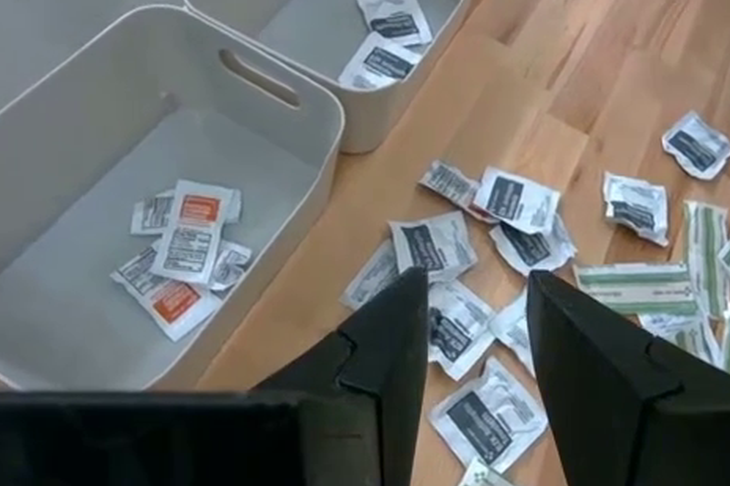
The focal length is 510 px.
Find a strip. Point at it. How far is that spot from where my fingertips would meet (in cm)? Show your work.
Where the fingertips would meet: pixel (486, 300), depth ≈ 11.0 cm
Strip: pixel (641, 288), depth ≈ 34.3 cm
Forward = object depth − fingertip depth = 34.3 − 11.0 = 23.3 cm
Right of the fingertips ≈ 12.6 cm
Down from the fingertips ≈ 3.3 cm
Straight-line distance = √(forward² + right² + down²) = √(23.3² + 12.6² + 3.3²) = 26.7 cm
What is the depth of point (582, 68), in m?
0.427
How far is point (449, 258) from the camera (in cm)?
32.6
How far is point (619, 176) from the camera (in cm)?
38.3
